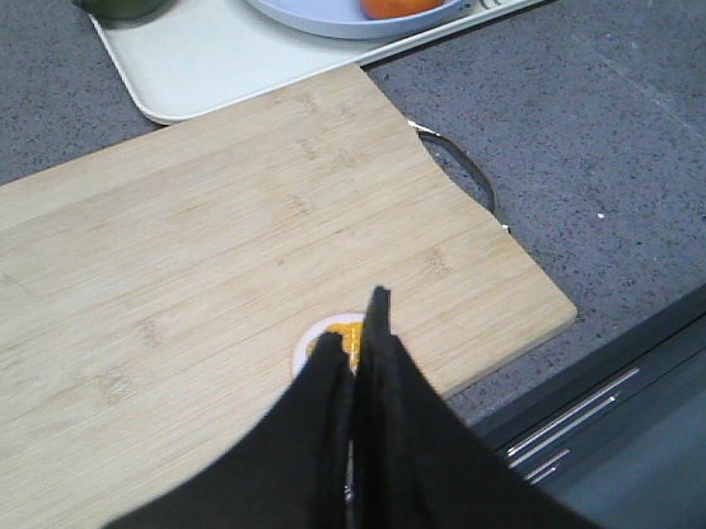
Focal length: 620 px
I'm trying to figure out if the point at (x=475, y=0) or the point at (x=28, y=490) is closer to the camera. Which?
The point at (x=28, y=490)
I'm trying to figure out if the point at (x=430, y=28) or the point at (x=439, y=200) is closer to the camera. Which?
The point at (x=439, y=200)
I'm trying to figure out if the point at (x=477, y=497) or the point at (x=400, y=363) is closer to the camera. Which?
The point at (x=477, y=497)
